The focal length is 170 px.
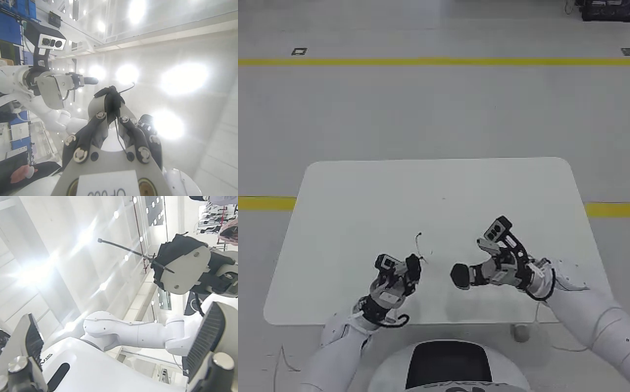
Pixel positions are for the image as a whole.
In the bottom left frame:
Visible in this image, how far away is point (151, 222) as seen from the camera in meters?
7.561

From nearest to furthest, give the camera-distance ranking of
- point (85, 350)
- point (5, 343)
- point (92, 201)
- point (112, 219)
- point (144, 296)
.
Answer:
point (85, 350), point (5, 343), point (92, 201), point (112, 219), point (144, 296)

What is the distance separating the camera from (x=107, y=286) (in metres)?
6.678

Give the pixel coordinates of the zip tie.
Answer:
[126,249]

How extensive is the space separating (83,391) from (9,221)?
214.49 inches

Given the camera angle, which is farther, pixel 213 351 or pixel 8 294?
pixel 8 294

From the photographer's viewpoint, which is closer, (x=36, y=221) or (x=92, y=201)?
(x=36, y=221)

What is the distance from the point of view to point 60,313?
18.889 ft

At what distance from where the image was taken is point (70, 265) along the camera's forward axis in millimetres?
5523

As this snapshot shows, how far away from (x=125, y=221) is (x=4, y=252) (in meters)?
4.506

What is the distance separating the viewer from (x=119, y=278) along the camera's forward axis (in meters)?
6.993

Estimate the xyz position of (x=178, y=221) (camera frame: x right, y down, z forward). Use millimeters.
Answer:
(2332, -2866, 6887)

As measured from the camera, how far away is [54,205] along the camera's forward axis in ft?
16.194

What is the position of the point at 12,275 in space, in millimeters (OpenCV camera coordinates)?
(-2959, -508, 4710)

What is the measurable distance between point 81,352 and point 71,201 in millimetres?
5815

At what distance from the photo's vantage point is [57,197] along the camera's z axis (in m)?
4.982

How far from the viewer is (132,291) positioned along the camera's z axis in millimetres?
7516

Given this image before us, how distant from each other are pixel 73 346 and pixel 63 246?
5.304 metres
